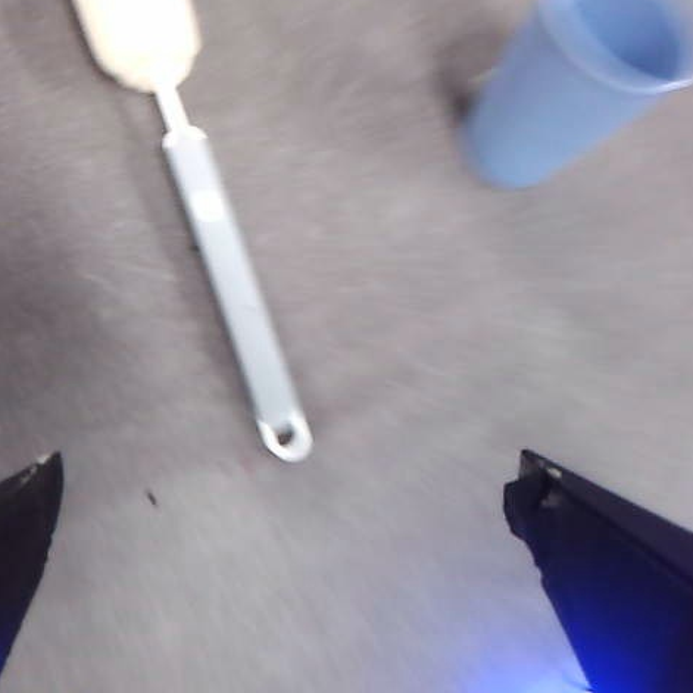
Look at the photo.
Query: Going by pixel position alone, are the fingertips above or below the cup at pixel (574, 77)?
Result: below
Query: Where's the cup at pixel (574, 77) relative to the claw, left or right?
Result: right
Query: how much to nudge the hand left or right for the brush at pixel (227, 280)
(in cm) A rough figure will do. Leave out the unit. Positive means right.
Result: -3
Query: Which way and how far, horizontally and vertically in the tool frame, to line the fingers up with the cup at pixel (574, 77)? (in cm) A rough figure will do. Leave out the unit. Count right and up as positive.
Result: [13, 8]
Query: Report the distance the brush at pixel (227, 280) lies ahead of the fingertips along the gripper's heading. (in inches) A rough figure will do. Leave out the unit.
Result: 7
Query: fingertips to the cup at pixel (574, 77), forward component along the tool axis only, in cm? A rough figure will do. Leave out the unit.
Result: 20
